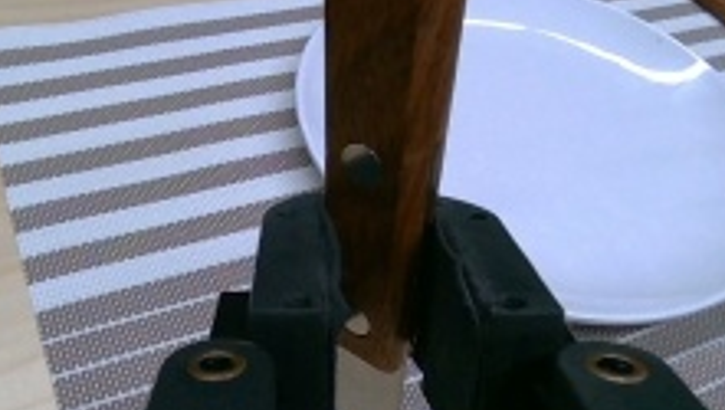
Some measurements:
1. What's the distance to the spot at pixel [713, 264] from the camera position?
The camera is 10.4 in from the spot at pixel [713, 264].
2. How far from the camera would you say the spot at pixel [106, 313] is?
The depth is 8.9 in.
3. What's the z-distance of the spot at pixel [657, 1] from the camera?
Close to 16.1 in.
